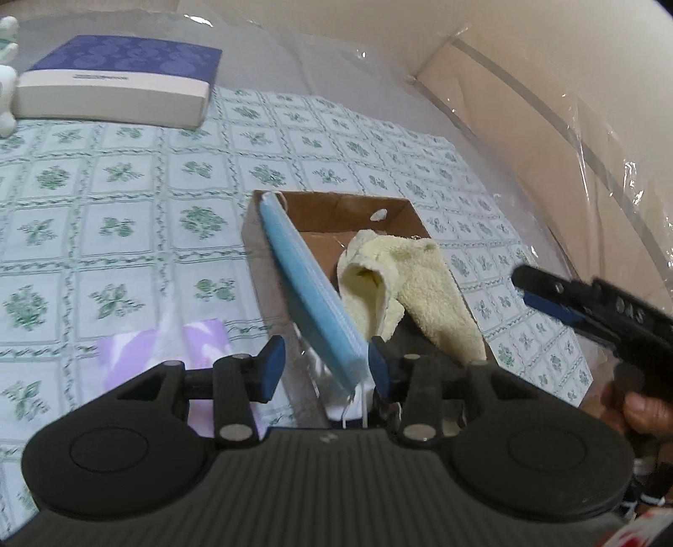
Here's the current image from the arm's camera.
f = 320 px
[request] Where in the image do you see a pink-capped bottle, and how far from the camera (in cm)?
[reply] Pink-capped bottle not found.
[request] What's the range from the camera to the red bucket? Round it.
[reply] No red bucket in view.
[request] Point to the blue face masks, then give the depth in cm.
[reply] 309,299, 22 cm
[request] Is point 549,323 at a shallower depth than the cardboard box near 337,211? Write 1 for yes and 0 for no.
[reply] 0
